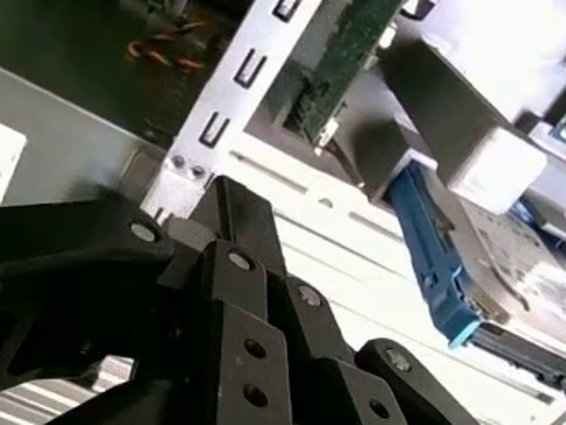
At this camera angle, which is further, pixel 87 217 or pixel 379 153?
pixel 379 153

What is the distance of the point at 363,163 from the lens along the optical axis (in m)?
0.386

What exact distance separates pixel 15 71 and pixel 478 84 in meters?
0.256

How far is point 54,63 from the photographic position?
0.227 metres

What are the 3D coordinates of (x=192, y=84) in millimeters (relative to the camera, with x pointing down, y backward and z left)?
(-55, -281, 39)

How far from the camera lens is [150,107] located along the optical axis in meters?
0.241

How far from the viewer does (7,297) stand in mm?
84

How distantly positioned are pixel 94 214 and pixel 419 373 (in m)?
0.063

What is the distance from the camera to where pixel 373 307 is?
17.78 inches

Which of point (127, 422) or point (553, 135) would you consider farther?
point (553, 135)

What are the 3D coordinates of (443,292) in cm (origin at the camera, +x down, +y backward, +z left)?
(3.3, -27.2, -6.5)

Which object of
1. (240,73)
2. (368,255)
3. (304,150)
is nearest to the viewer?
(240,73)

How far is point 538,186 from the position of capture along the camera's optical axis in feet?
1.323

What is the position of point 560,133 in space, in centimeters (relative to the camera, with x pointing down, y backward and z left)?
(-4.3, -37.8, -15.2)

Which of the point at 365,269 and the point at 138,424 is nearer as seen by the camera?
the point at 138,424

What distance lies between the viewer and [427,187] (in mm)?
347

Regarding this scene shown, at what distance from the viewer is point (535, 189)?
40.4 cm

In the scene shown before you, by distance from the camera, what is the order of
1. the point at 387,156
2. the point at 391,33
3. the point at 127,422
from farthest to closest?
the point at 387,156 > the point at 391,33 > the point at 127,422

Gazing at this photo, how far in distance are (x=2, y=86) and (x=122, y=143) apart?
0.141ft

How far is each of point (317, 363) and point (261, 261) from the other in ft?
0.108

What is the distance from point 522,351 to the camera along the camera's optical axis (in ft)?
0.902

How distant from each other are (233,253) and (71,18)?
0.194m

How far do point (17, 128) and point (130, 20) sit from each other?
128 millimetres
